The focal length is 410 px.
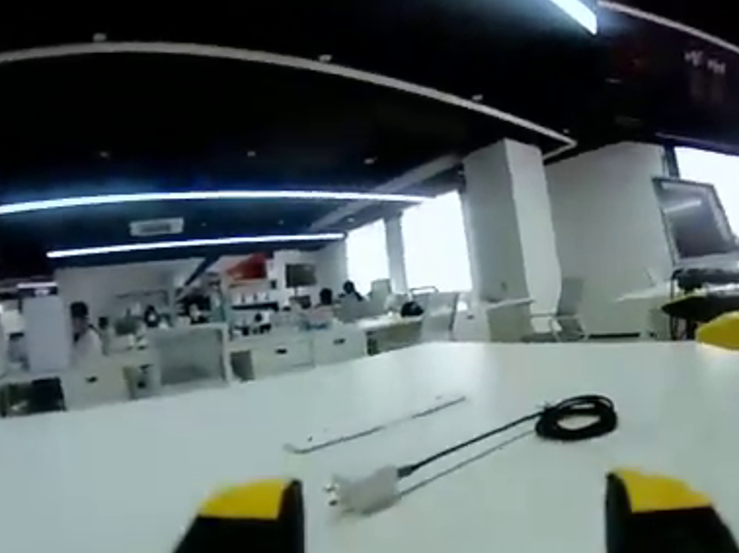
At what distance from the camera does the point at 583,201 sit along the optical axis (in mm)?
4659

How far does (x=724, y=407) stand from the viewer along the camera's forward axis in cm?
31.2

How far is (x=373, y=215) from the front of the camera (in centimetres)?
623.6

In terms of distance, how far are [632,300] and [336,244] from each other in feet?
16.221

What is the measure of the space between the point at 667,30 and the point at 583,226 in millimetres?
4446

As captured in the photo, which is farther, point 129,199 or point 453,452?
point 129,199

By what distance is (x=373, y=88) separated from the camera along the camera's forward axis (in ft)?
10.999

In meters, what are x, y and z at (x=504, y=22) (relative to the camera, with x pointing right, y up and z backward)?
(0.910, 1.920, -2.523)

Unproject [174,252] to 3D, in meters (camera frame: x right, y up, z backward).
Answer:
(-3.213, 0.407, -6.181)

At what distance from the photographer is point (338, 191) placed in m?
5.629

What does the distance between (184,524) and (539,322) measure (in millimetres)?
4076

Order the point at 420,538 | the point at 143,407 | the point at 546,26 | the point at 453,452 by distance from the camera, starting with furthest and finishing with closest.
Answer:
the point at 546,26 > the point at 143,407 > the point at 453,452 > the point at 420,538

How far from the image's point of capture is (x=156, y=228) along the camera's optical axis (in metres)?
5.581

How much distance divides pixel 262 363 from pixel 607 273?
13.430ft

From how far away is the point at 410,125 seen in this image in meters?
4.124

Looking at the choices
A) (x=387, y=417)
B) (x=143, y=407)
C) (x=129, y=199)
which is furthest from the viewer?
(x=129, y=199)

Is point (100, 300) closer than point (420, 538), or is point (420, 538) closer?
point (420, 538)

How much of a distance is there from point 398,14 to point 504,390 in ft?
8.836

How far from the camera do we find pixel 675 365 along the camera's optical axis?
52.7cm

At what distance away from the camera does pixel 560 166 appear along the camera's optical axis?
4.956 metres

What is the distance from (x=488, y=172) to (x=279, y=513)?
487.4cm

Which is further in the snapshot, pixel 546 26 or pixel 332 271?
pixel 332 271

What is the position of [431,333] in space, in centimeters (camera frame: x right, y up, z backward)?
(41.9, -39.0, -274.5)
